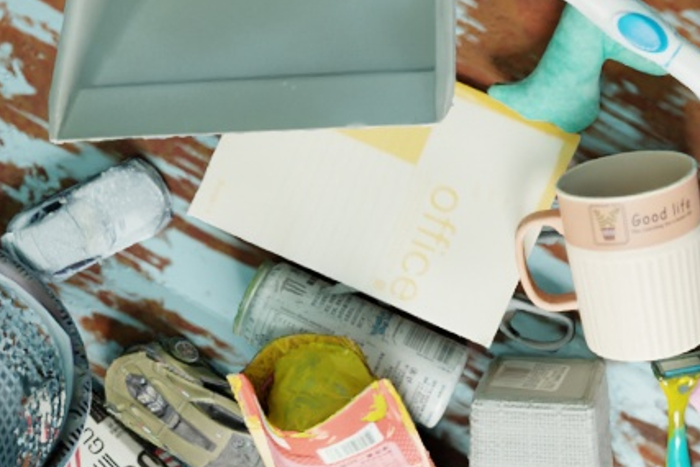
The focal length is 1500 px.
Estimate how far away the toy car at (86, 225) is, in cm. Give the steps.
Endpoints: (13, 256), (165, 183)
Real size ≈ 11.2 cm
Size in the image = sqrt((165 - 13)^2 + (256 - 183)^2) = 169 px
Distance from the camera = focal length * real size / size in the image = 1500 * 11.2 / 169 = 99.4 cm
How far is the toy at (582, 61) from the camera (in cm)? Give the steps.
Endpoints: (488, 94), (663, 71)
Real size ≈ 10.5 cm
Size in the image = sqrt((663 - 488)^2 + (94 - 71)^2) = 177 px
Distance from the camera = focal length * real size / size in the image = 1500 * 10.5 / 177 = 89.0 cm
